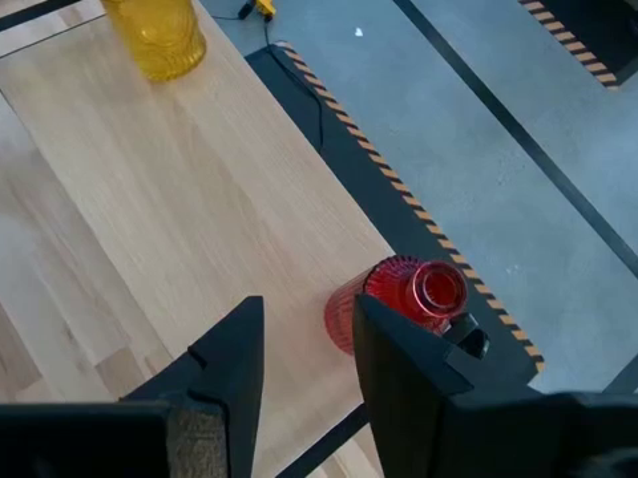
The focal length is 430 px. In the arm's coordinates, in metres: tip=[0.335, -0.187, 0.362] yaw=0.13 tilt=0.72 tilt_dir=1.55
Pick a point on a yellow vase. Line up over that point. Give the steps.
Yellow vase: at (157, 25)
Going straight down, the gripper lands at: (234, 375)
Offset right in the picture ≈ -0.078 m
Offset up in the picture ≈ 0.244 m
Picture right, in the arm's axes = (cos(yaw), sin(yaw)) = (cos(0.13), sin(0.13)) = (0.992, 0.130)
Picture up, in the arm's axes = (-sin(yaw), cos(yaw)) = (-0.130, 0.992)
Move = offset right * picture right + offset up * picture up = -0.078 * (0.992, 0.130) + 0.244 * (-0.130, 0.992) = (-0.109, 0.232) m
New position = tip + move = (0.335, -0.187) + (-0.109, 0.232) = (0.226, 0.045) m
Distance to move = sqrt((-0.109)^2 + 0.232^2) = 0.256 m
Lined up already (within 0.02 m)? 0.256 >= 0.02, so no
